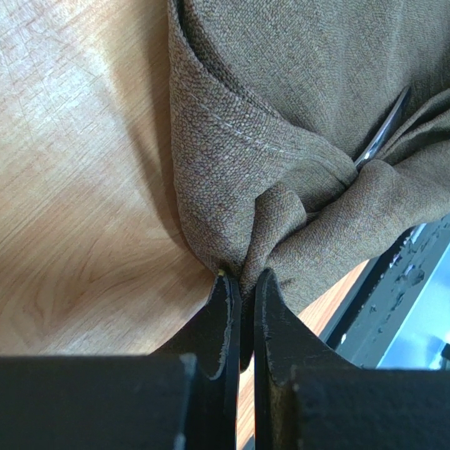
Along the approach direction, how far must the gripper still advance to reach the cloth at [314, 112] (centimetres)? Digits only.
5.2
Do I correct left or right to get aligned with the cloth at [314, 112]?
right
